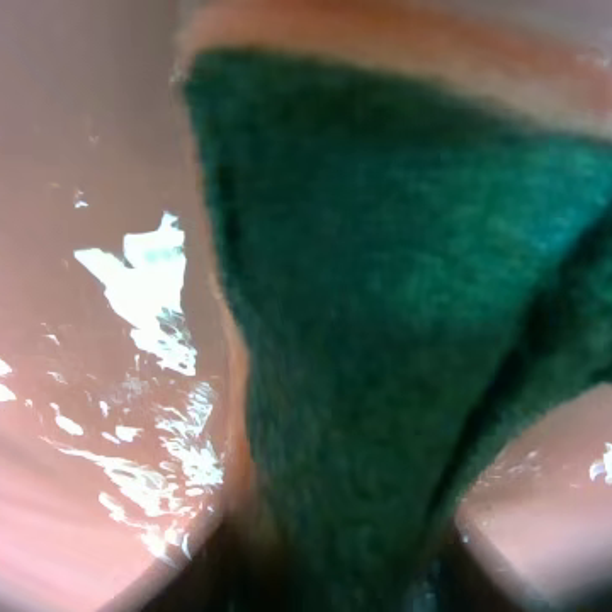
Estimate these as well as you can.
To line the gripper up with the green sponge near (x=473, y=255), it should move 0.016 meters right and 0.050 meters up.
